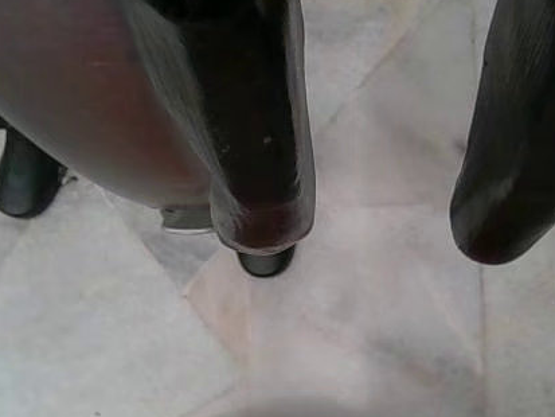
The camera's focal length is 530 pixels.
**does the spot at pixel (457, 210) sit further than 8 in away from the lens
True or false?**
False.

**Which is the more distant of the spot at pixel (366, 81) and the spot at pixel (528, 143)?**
The spot at pixel (366, 81).

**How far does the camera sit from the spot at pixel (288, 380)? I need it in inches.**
22.8 in.

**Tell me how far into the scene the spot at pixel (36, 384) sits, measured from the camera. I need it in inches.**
24.1 in.

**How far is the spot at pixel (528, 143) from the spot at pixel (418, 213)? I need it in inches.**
21.5 in.

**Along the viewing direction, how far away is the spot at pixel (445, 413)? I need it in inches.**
21.9 in.

